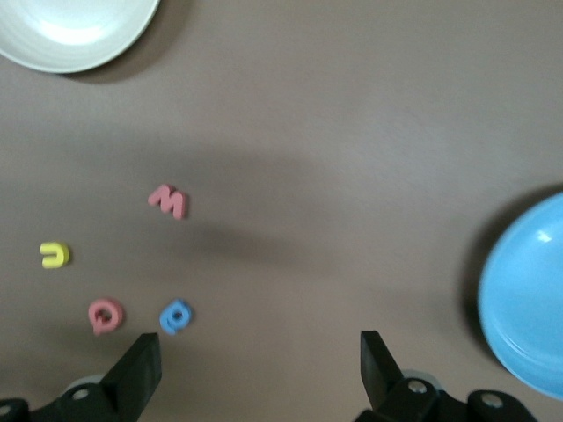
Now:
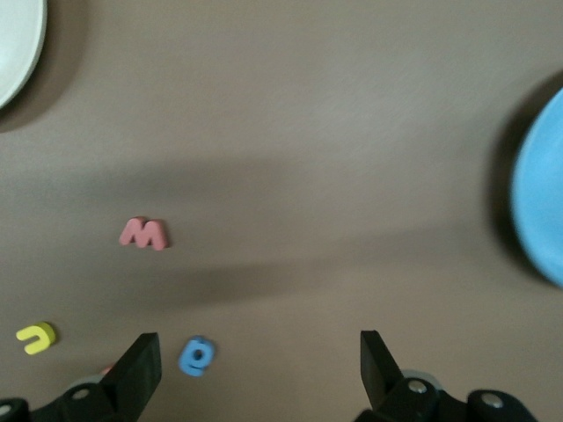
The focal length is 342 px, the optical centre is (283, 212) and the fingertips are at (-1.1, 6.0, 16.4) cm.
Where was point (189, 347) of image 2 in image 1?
[172, 306]
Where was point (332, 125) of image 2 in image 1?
[352, 163]
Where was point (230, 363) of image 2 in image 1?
[202, 332]
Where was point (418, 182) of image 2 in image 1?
[409, 236]
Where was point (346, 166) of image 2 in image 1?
[353, 201]
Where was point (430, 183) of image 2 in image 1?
[419, 240]
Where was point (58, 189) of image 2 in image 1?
[114, 142]
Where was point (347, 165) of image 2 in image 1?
[354, 201]
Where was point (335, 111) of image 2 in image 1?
[358, 153]
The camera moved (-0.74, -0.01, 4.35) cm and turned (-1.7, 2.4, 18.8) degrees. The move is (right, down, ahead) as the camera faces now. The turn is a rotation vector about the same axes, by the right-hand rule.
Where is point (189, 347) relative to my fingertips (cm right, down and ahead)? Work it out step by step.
Match in image 1: (172, 306)
Lens distortion: small
Without the rotation = (172, 306) rotated by (1.7, -2.4, -18.8) degrees = (192, 330)
Parallax in y = 330 − 347 = -17 px
Pixels from centre = 330 − 212 = 118 px
Depth = (focal length × move down − pixels from centre × move ahead) ÷ parallax = (342 × (-0.01) − 118 × 4.35) ÷ (-17) = (-3.42 − 513.3) ÷ (-17) = -516.72 ÷ (-17) = 30.4 cm
Right of the camera ≈ -8.5 cm
Down from the camera ≈ 12.1 cm
Offset = (right, down, depth) − fingertips = (-8.5, 12.1, 30.4) − (-1.1, 6.0, 16.4) = (-7.4, 6.1, 14.0) cm
If I closed now, would that point be between the fingertips? no
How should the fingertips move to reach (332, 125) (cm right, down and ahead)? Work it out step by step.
Match in image 1: (352, 163)
Lens distortion: small
Without the rotation = (352, 163) rotated by (1.7, -2.4, -18.8) degrees = (317, 136)
Parallax in x = 317 − 332 = -15 px
Pixels from centre = 317 − 283 = 34 px
Depth = (focal length × move right − pixels from centre × move ahead) ÷ parallax = (342 × (-0.74) − 34 × 4.35) ÷ (-15) = (-253.08 − 147.9) ÷ (-15) = -400.98 ÷ (-15) = 26.7 cm
Right of the camera = (x − centre x) × depth ÷ focal length = (332 − 283) × 26.7 ÷ 342 = 3.8 cm
Down from the camera = (y − centre y) × depth ÷ focal length = (125 − 212) × 26.7 ÷ 342 = -6.8 cm
Offset = (right, down, depth) − fingertips = (3.8, -6.8, 26.7) − (-1.1, 6.0, 16.4) = (4.9, -12.8, 10.3) cm
If I closed now, would that point be between the fingertips? no
